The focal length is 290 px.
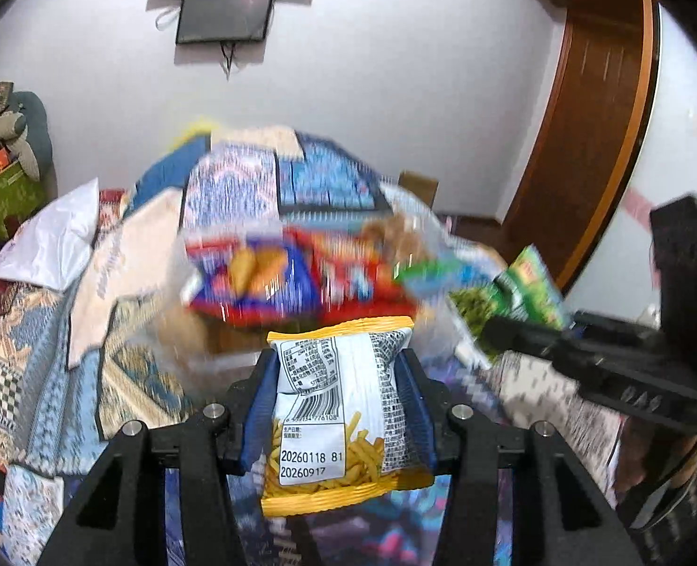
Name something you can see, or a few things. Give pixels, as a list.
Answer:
- white pillow [52, 241]
- clear plastic box [226, 349]
- wooden door [593, 143]

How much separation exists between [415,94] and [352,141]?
1.482 ft

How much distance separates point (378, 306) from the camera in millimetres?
209

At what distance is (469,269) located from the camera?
0.407 m

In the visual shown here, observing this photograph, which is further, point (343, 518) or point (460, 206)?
point (460, 206)

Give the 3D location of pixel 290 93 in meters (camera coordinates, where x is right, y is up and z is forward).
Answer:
(-0.264, 0.891, 1.125)

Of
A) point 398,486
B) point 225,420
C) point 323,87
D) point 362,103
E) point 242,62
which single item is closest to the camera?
point 225,420

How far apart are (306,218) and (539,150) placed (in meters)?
2.038

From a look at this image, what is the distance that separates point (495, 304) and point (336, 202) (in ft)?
1.412

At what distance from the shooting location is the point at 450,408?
0.082m

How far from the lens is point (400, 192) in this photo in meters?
0.639

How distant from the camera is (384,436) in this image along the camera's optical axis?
0.098 meters

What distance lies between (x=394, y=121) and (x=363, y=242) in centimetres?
141.5

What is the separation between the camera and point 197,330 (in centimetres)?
15.4

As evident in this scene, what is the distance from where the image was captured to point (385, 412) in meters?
0.100

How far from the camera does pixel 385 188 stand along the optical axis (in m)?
0.624

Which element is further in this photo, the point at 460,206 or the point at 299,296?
the point at 460,206

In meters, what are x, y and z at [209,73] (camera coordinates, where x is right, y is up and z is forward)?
(-0.609, 0.935, 0.921)
